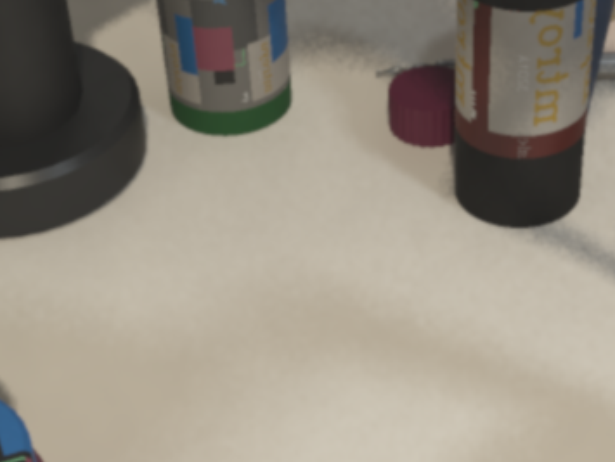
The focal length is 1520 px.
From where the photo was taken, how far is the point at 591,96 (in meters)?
0.768

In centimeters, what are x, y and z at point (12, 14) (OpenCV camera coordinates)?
(-13.2, -9.7, 68.5)

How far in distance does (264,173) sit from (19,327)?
15.2 centimetres

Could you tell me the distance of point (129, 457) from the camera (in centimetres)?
60.7

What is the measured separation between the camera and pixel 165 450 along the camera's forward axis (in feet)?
1.997

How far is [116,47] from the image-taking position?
857mm

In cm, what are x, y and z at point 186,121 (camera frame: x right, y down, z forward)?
(-6.3, -5.6, 78.7)

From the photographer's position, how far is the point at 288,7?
881 millimetres

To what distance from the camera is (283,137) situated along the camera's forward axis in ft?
2.553

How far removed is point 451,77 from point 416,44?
74 mm

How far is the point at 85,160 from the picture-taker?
71.6 cm

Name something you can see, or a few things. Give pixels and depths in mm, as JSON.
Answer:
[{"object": "cap", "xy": [423, 106], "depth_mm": 755}]

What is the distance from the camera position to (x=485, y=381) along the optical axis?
631 mm
